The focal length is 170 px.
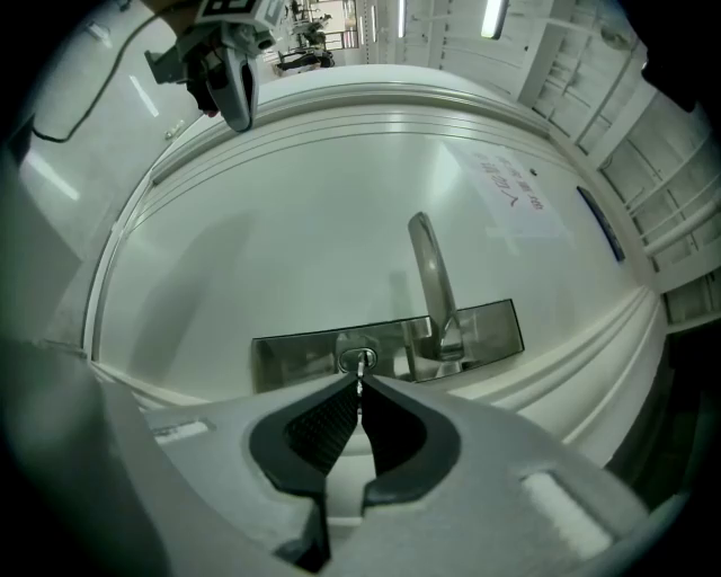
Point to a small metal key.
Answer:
(361,370)

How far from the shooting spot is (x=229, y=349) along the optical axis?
7.06 inches

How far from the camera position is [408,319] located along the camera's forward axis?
0.182m

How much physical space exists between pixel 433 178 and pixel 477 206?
0.092m

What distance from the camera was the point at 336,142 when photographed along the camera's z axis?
320 mm

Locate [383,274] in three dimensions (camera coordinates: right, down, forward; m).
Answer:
(0.026, -0.015, 0.204)

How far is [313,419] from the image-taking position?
0.063 meters

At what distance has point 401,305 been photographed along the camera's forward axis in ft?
0.622

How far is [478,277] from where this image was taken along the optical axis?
19.5 cm

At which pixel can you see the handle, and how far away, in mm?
[428,265], 137 mm

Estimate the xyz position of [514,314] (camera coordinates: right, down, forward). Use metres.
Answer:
(0.194, 0.036, 0.172)

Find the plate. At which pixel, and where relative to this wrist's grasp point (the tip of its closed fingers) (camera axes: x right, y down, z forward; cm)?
(303,354), offset (-5.6, 2.0, 6.4)

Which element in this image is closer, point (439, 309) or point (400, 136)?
point (439, 309)

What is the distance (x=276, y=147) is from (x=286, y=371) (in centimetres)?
51.1

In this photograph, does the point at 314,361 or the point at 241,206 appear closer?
the point at 314,361

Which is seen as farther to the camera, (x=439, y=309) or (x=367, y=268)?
(x=367, y=268)

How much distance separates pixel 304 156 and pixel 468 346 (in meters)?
0.452

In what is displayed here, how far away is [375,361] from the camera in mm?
163

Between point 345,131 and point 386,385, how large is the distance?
52.0 centimetres

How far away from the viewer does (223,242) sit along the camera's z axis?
0.241 metres
